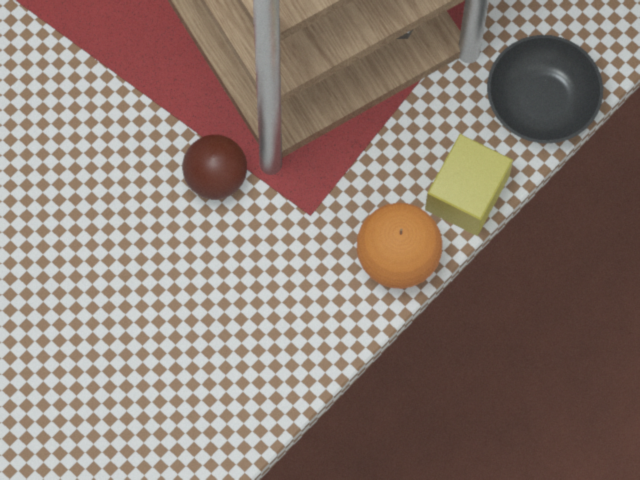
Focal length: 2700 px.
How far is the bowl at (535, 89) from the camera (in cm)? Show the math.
Physical span ≈ 10.1 cm
Opposite edges: (487, 89), (602, 89)
Span in pixels = 602 - 487 = 115 px
Distance from the camera = focal length * physical span / span in pixels = 2700 * 10.1 / 115 = 237.1 cm
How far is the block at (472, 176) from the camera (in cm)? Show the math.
Physical span ≈ 7.3 cm
Opposite edges: (450, 221), (487, 147)
Span in pixels = sqrt((487 - 450)^2 + (221 - 147)^2) = 83 px
Distance from the camera = focal length * physical span / span in pixels = 2700 * 7.3 / 83 = 237.5 cm
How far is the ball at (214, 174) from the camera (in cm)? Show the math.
Physical span ≈ 5.5 cm
Opposite edges: (214, 135), (214, 199)
Span in pixels = 199 - 135 = 64 px
Distance from the camera = focal length * physical span / span in pixels = 2700 * 5.5 / 64 = 232.0 cm
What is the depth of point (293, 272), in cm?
234.5
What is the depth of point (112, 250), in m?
2.349
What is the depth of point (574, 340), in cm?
310.7
